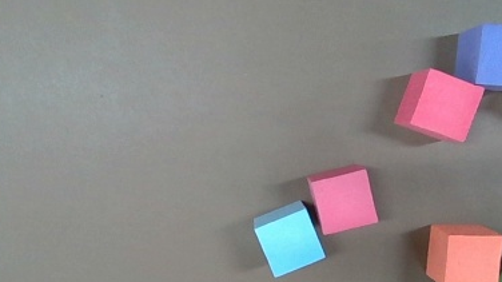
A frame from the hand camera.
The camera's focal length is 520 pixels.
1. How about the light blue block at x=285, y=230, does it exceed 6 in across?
no
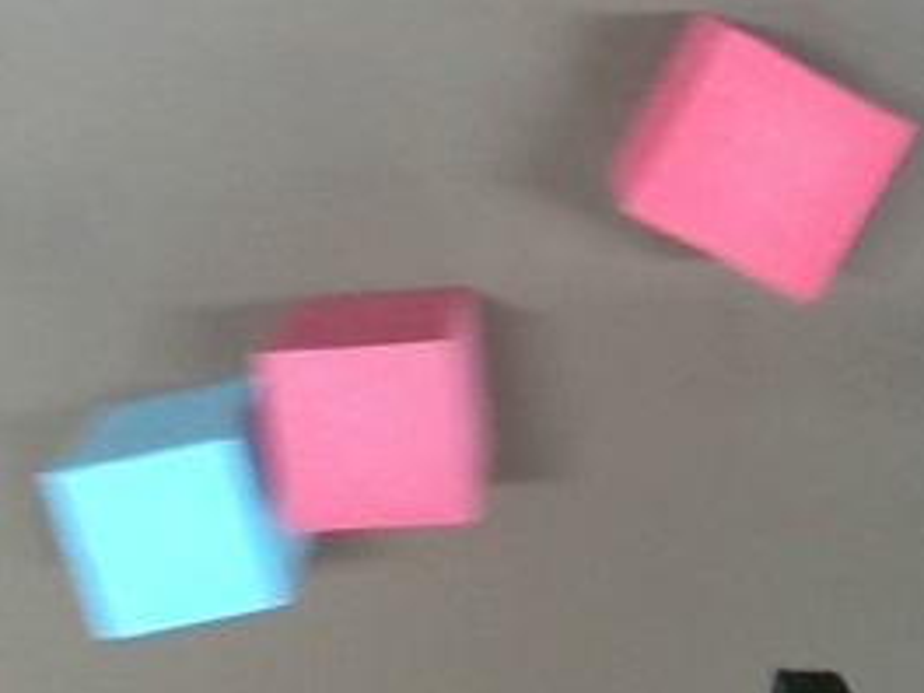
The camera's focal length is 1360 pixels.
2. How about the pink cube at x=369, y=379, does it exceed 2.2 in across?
yes
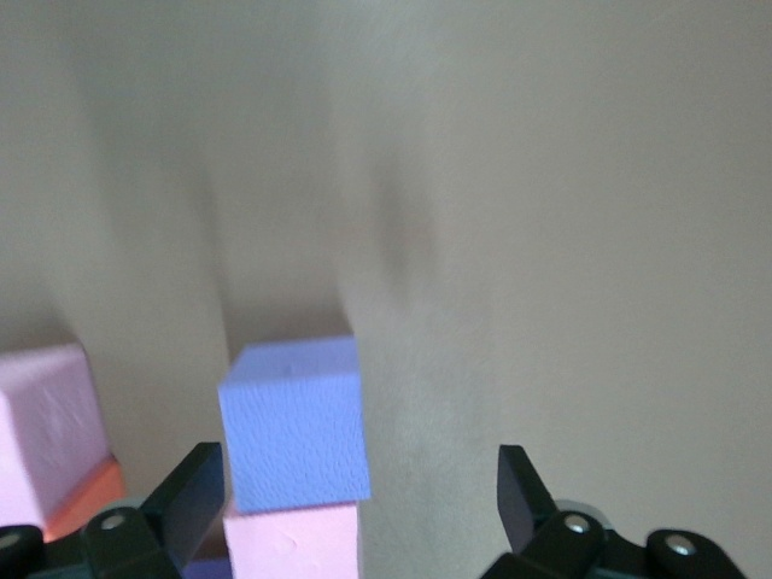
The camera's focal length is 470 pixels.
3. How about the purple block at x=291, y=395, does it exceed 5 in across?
no
